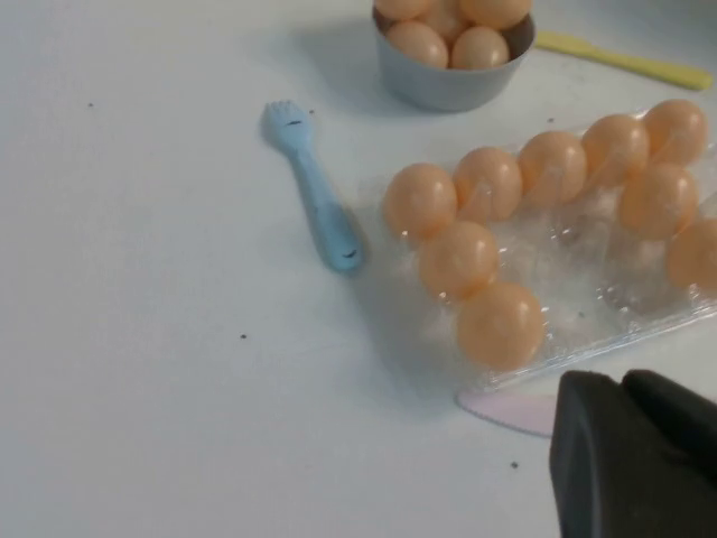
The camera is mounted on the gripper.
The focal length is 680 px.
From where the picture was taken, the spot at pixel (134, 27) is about 48 cm away.
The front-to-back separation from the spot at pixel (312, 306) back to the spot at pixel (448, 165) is 6 cm.
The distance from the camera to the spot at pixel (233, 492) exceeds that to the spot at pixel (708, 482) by 24 cm.
